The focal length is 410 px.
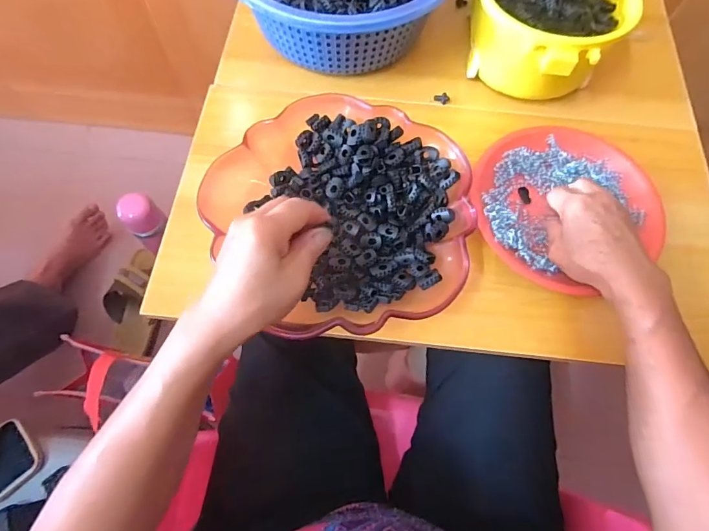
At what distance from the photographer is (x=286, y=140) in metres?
0.426

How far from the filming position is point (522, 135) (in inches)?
17.95

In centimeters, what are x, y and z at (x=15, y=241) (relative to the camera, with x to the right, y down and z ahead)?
(-88.3, -6.1, 106.6)

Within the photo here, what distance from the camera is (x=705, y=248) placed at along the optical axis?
17.10 inches

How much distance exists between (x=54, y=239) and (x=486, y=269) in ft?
4.035

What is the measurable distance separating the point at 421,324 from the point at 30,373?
97.6 centimetres

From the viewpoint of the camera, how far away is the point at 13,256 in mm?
1061

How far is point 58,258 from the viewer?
0.847 m

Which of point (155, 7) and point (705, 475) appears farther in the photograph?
point (155, 7)

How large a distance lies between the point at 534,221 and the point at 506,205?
3.4 cm

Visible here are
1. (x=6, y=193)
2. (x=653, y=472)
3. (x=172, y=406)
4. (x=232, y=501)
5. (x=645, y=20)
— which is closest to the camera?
(x=172, y=406)

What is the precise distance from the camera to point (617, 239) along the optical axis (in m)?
0.341

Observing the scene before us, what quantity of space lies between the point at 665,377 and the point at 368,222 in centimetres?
27.5

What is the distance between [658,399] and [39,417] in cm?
119.6

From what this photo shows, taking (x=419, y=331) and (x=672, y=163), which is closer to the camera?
(x=419, y=331)

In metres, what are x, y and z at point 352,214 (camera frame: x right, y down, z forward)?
(-0.002, -0.052, 0.412)

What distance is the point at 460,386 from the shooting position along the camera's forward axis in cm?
42.0

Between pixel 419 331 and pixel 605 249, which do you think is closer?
pixel 605 249

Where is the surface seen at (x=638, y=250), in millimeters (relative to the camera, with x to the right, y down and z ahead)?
(233, -12, 336)

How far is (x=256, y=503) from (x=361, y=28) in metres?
0.525

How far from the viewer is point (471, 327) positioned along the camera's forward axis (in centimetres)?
40.6

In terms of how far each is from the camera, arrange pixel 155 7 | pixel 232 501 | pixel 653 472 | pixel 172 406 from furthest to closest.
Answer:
pixel 155 7
pixel 232 501
pixel 653 472
pixel 172 406

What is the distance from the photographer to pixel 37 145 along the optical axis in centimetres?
112.5
